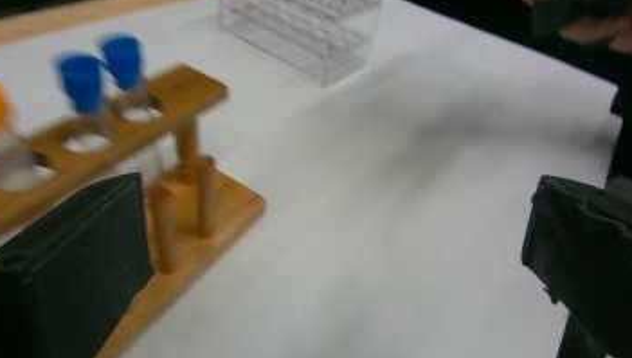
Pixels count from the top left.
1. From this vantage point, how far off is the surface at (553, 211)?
about 7.8 cm
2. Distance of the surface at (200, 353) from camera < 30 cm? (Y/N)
Y
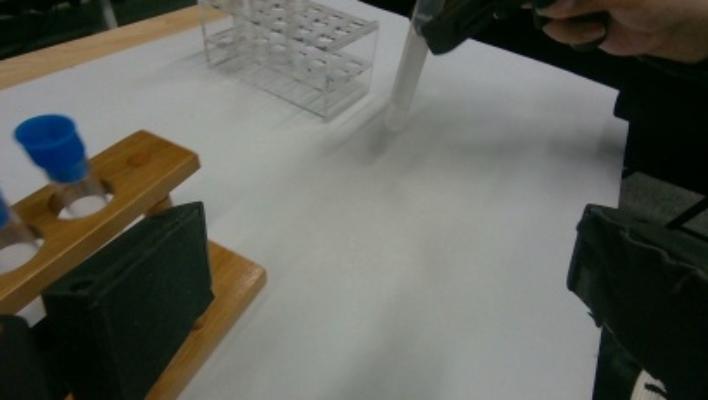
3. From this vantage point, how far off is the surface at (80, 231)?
about 13.6 cm
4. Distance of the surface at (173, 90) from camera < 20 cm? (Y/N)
N
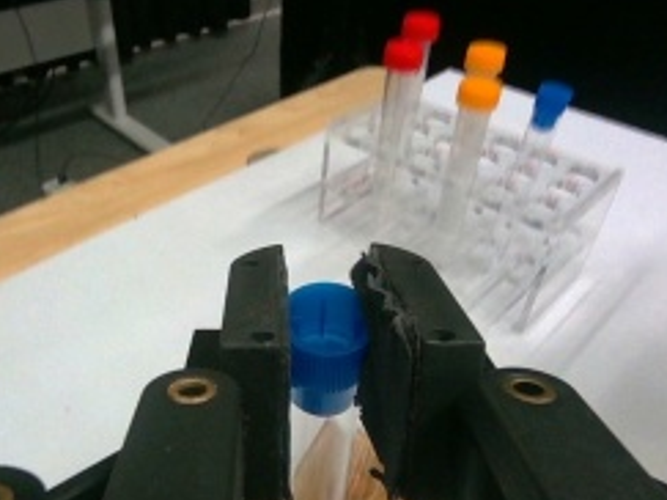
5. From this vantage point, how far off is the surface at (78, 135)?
about 176.4 cm
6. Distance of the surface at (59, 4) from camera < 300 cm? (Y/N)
Y
